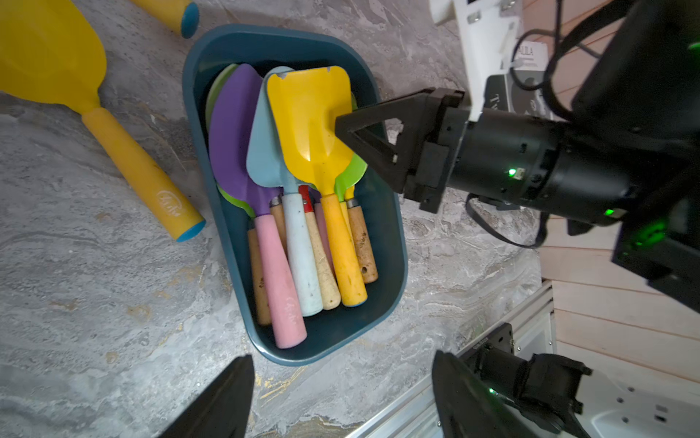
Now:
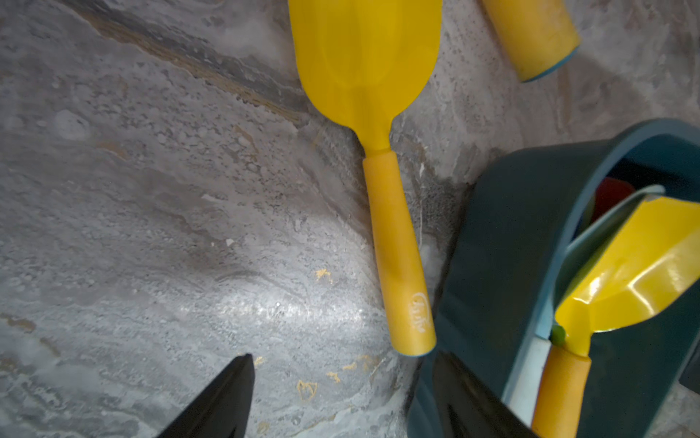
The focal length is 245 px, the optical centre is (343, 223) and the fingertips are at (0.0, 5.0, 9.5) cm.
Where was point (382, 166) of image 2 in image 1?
[95, 118]
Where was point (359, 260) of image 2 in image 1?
[133, 197]
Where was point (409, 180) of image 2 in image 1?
[146, 128]
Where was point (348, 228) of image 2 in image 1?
[108, 176]
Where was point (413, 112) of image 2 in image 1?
[120, 82]
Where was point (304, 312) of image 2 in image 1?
[101, 250]
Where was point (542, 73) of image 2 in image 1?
[181, 27]
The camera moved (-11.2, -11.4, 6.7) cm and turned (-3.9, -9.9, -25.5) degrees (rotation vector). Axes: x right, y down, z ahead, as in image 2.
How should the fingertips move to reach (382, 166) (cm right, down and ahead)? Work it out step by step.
In image 1: (95, 118)
Lens distortion: small
Corrected for the turn = (95, 118) rotated by (3.9, 9.9, 25.5) degrees = (222, 32)
Parallax in x = 222 − 382 = -160 px
Pixels from centre = 222 − 343 = -121 px
Depth = (focal length × move right − pixels from centre × move ahead) / parallax = (245 × (-11.2) − (-121) × 6.7) / (-160) = (-2744 − (-810.7)) / (-160) = -1933.3 / (-160) = 12.1 cm
Right of the camera ≈ 1.9 cm
Down from the camera ≈ -2.6 cm
From the fingertips = (right, down, depth) − fingertips = (1.9, -2.6, 12.1) − (0.0, 5.0, 9.5) = (1.9, -7.6, 2.6) cm
Would the fingertips close on that exact spot? no
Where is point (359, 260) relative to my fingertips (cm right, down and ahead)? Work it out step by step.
In image 1: (133, 197)
Lens distortion: small
Corrected for the turn = (133, 197) rotated by (3.9, 9.9, 25.5) degrees = (224, 113)
Parallax in y = 113 − 260 = -147 px
Pixels from centre = 113 − 223 = -110 px
Depth = (focal length × move down − pixels from centre × move ahead) / parallax = (245 × (-11.4) − (-110) × 6.7) / (-147) = (-2793 − (-737)) / (-147) = -2056 / (-147) = 14.0 cm
Right of the camera = (x − centre x) × depth / focal length = (359 − 343) × 14.0 / 245 = 0.9 cm
Down from the camera = (y − centre y) × depth / focal length = (260 − 223) × 14.0 / 245 = 2.1 cm
From the fingertips = (right, down, depth) − fingertips = (0.9, 2.1, 14.0) − (0.0, 5.0, 9.5) = (0.9, -2.9, 4.5) cm
Would the fingertips close on that exact spot? no
